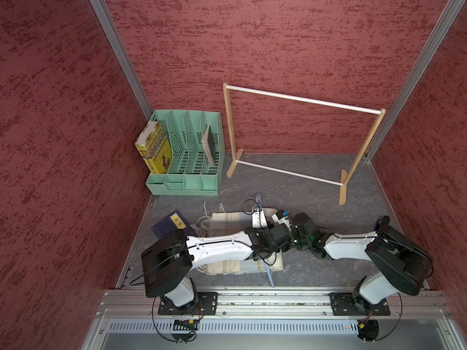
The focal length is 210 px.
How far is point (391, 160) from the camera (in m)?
1.073
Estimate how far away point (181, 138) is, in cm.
117.9
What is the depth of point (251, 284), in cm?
79.9
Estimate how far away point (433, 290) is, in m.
0.827
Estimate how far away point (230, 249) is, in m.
0.521
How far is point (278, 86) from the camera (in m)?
0.951
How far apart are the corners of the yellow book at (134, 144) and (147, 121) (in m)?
0.145
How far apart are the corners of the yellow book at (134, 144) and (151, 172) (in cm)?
15.7
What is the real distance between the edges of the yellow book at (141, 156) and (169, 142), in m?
0.170
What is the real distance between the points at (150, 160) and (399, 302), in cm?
111.1
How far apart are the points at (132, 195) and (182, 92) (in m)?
0.517
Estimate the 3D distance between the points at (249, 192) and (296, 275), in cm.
43.1
